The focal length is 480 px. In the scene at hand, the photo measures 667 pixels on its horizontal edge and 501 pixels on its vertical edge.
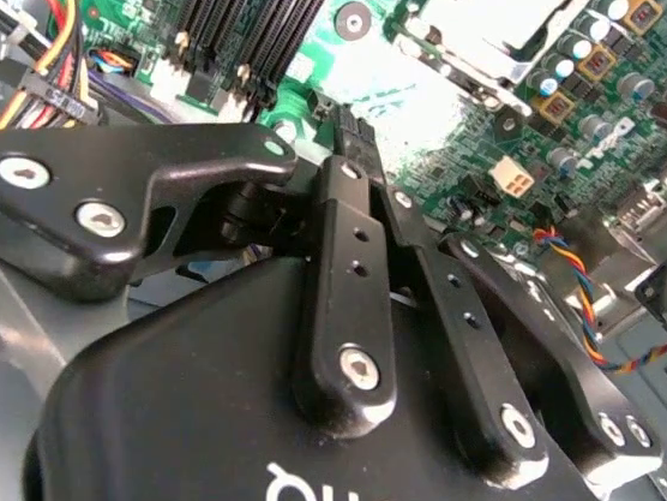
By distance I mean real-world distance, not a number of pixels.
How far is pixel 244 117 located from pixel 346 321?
101mm

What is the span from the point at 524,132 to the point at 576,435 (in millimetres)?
136

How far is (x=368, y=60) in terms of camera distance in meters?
0.165

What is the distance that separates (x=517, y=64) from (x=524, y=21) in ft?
0.045

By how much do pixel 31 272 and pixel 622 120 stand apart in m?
0.219

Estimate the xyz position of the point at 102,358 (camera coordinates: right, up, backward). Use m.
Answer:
(-0.030, -0.014, -0.059)

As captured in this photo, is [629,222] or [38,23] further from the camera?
[629,222]

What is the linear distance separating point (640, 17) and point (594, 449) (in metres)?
0.149

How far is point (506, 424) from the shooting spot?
75 millimetres

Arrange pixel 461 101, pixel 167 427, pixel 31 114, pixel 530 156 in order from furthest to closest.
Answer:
1. pixel 530 156
2. pixel 461 101
3. pixel 31 114
4. pixel 167 427

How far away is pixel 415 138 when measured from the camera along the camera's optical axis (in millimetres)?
189

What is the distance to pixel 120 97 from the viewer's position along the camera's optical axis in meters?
0.149

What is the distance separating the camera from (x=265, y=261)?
9.3 centimetres

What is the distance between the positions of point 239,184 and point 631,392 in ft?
0.639

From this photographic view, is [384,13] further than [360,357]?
Yes

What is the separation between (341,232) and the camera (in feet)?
0.319

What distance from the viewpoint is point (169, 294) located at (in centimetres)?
23.4

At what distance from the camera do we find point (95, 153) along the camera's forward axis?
0.083 m

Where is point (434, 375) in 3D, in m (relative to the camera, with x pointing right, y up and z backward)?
(0.018, -0.023, -0.087)

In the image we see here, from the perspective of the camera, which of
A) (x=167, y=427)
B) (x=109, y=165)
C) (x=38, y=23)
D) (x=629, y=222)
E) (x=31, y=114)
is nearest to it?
(x=167, y=427)

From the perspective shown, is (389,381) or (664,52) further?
(664,52)

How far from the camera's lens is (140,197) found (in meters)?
0.080

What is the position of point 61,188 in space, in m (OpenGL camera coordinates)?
(-0.043, 0.010, -0.072)
